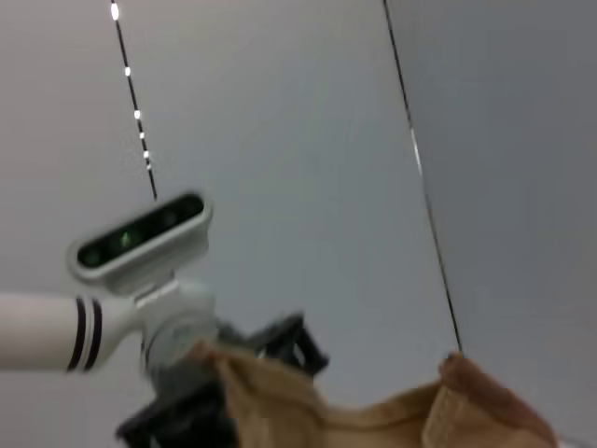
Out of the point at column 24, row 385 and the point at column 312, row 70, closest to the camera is the point at column 24, row 385.
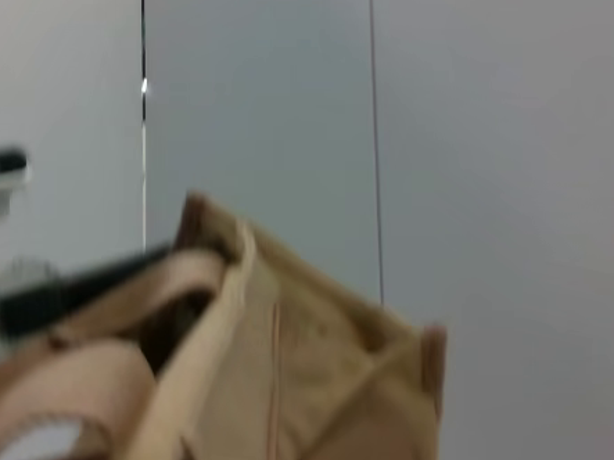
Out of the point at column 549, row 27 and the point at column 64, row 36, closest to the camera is the point at column 549, row 27.
